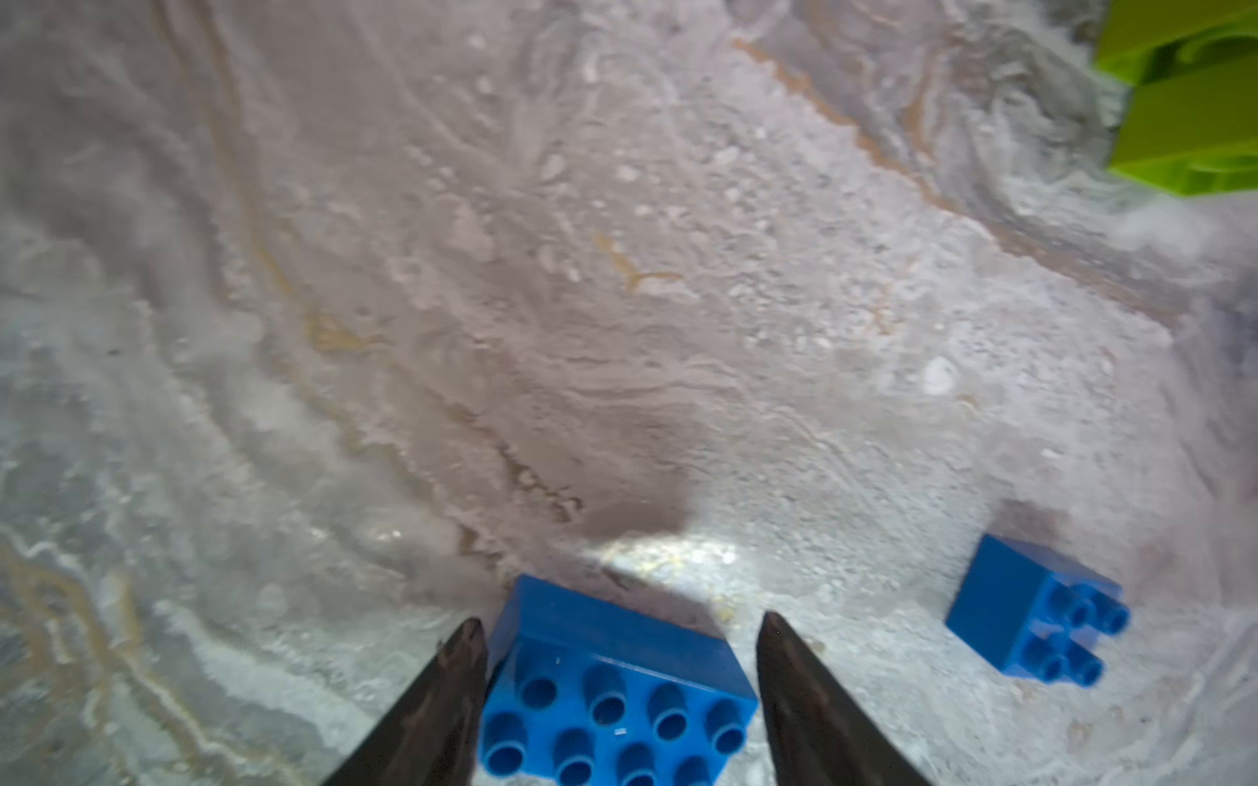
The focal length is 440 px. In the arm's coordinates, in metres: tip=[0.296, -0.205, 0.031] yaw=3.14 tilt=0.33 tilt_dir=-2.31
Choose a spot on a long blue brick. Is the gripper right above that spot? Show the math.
Long blue brick: at (613, 686)
Where the gripper would land: (607, 577)
Offset right in the picture ≈ -0.003 m
Offset up in the picture ≈ -0.008 m
Picture right, in the arm's axes = (cos(yaw), sin(yaw)) = (cos(3.14), sin(3.14)) = (-1.000, 0.002)
Picture up, in the arm's axes = (-sin(yaw), cos(yaw)) = (-0.002, -1.000)
Move = offset right · picture right + offset up · picture up = -0.003 · (-1.000, 0.002) + (-0.008) · (-0.002, -1.000) = (0.003, 0.008) m
New position = tip + move = (0.296, -0.205) + (0.003, 0.008) = (0.299, -0.197) m
Distance to move = √(0.003² + 0.008²) = 0.009 m
Lined up (within 0.02 m)? 0.009 < 0.02, so yes
